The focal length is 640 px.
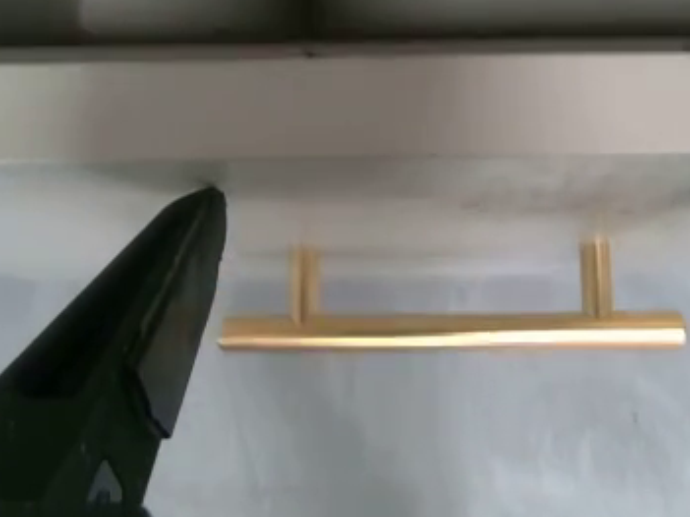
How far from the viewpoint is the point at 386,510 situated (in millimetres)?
635

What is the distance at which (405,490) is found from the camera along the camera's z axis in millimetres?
622

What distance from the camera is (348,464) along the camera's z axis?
651 mm

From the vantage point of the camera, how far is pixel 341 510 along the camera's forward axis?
0.651 m

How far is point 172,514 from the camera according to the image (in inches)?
26.22

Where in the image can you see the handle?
(451, 333)

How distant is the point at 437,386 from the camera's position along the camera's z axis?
582 mm
